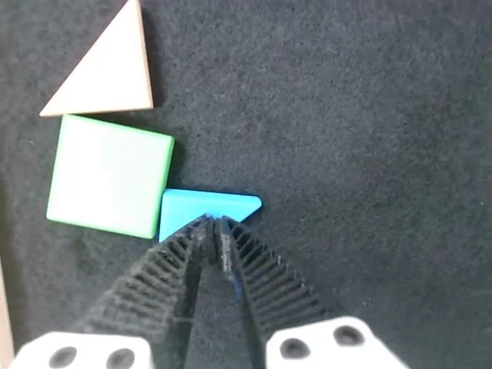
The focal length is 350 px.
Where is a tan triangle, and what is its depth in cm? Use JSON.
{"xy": [108, 73], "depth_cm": 11.7}
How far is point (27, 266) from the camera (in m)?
0.130
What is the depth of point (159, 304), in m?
0.087
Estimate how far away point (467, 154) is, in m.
0.136
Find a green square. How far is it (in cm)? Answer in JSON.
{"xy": [110, 174], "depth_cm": 11.8}
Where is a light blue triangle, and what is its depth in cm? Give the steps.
Position in the image: (201, 209)
Endpoints: (159, 216), (246, 194)
Size in the image = √((246 - 159)² + (216 - 194)²) = 90 px
Physical size ≈ 3.2 cm
Distance = focal length × physical size / size in the image = 350 × 3.2 / 90 = 12.4 cm
